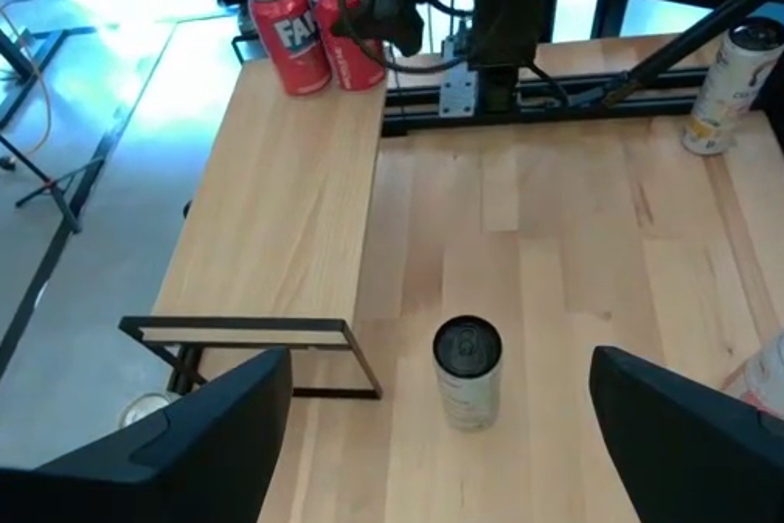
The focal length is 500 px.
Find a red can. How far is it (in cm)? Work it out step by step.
Location: (289, 47)
Endpoints: (266, 49), (317, 33)
Size in pixels = √((317 - 266)² + (49 - 33)²) = 53 px
Actual size ≈ 5.9 cm
Distance = focal length · actual size / size in pixels = 500 · 5.9 / 53 = 55.7 cm
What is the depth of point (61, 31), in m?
2.810
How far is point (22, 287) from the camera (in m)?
1.854
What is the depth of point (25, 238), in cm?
199.2
